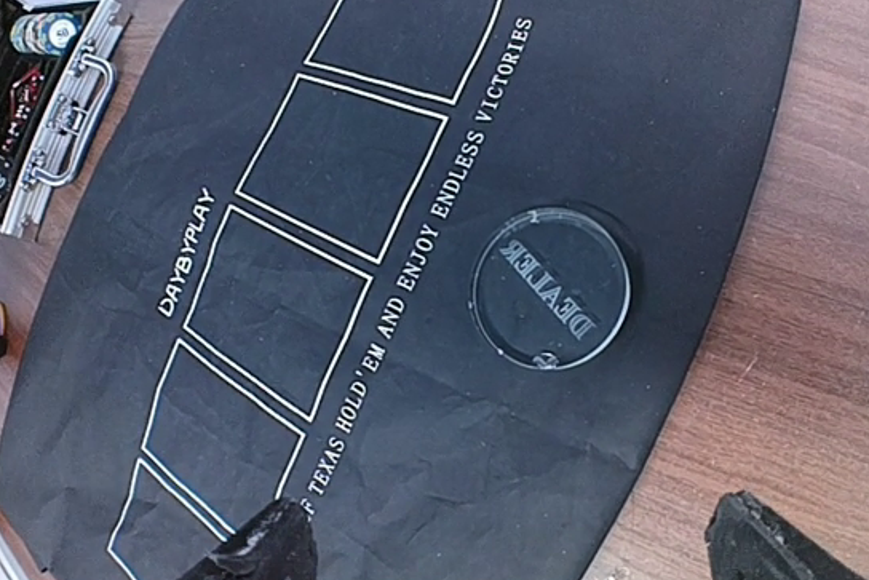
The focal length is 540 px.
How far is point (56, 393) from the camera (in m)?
0.26
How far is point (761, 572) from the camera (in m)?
0.07
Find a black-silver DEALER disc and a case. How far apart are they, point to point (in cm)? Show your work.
Black-silver DEALER disc: at (550, 293), depth ~ 19.9 cm
Case: at (35, 149), depth ~ 30.0 cm
Difference in the image plane ~ 38.0 cm
Depth difference = 30.0 - 19.9 = 10.1 cm
Distance = sqrt(difference in the image plane**2 + depth difference**2) = sqrt(38.0**2 + 10.1**2) = 39.3 cm
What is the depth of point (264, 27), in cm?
27.7
